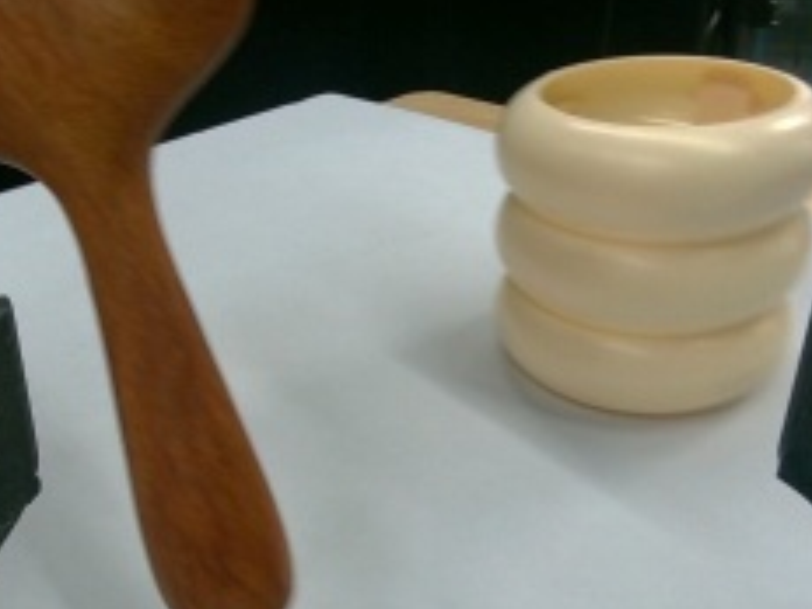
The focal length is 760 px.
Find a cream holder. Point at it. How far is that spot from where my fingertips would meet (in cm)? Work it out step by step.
Where the fingertips would meet: pixel (412, 394), depth ≈ 11.2 cm
Cream holder: pixel (666, 152), depth ≈ 21.1 cm
Ahead = object depth − fingertip depth = 21.1 − 11.2 = 9.9 cm
Right of the fingertips ≈ 7.9 cm
Down from the fingertips ≈ -6.0 cm
Straight-line distance = √(ahead² + right² + down²) = √(9.9² + 7.9² + (-6.0)²) = 14.0 cm
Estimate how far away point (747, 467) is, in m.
0.238
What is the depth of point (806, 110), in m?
0.221
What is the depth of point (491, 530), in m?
0.225
